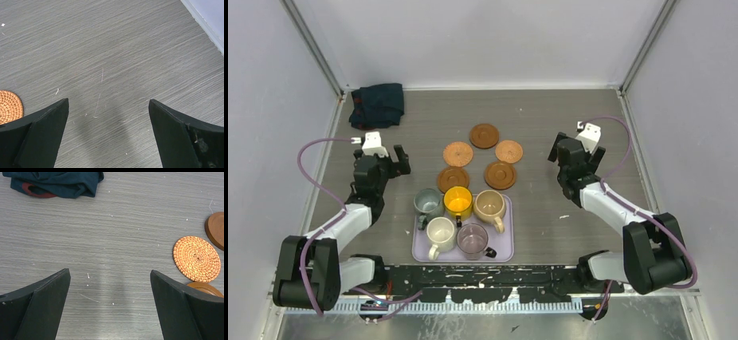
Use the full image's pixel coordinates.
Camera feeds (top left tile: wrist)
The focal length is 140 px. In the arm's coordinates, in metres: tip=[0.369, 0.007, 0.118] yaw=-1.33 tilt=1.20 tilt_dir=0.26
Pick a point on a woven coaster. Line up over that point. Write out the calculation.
Woven coaster: pixel (9, 105)
Where the gripper would land: (111, 113)
Gap right in the image ~ -0.191 m
Gap up in the image ~ 0.014 m
Image right, in the arm's axes = (cos(yaw), sin(yaw)) = (cos(-1.33), sin(-1.33)) = (0.238, -0.971)
Image up, in the arm's axes = (-sin(yaw), cos(yaw)) = (0.971, 0.238)
Move = gap right * image right + gap up * image up = -0.191 * (0.238, -0.971) + 0.014 * (0.971, 0.238) = (-0.032, 0.189) m
Target = tip + move = (0.369, 0.007) + (-0.032, 0.189) = (0.337, 0.196) m
Distance to move = sqrt((-0.032)**2 + 0.189**2) = 0.192 m
Already lined up (within 0.02 m)? 0.192 >= 0.02, so no
